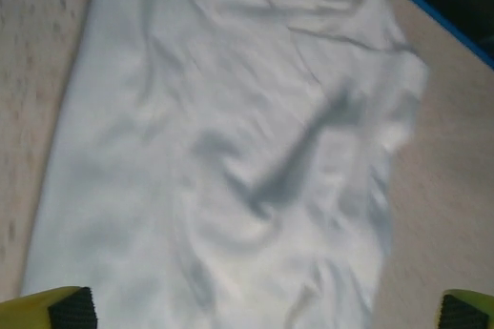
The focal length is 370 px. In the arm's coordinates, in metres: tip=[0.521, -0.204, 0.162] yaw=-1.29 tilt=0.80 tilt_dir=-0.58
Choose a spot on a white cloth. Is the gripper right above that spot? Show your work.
White cloth: at (248, 80)
Where the gripper would land: (108, 236)
Error right in the picture ≈ 0.092 m
Error up in the picture ≈ 0.099 m
Picture right, in the arm's axes = (cos(yaw), sin(yaw)) = (cos(-1.29), sin(-1.29)) = (0.277, -0.961)
Picture up, in the arm's axes = (-sin(yaw), cos(yaw)) = (0.961, 0.277)
Move = error right × picture right + error up × picture up = 0.092 × (0.277, -0.961) + 0.099 × (0.961, 0.277) = (0.121, -0.061) m
New position = tip + move = (0.521, -0.204) + (0.121, -0.061) = (0.642, -0.265) m
Distance to move = √(0.121² + (-0.061)²) = 0.136 m
Lined up (within 0.02 m)? 0.136 ≥ 0.02, so no
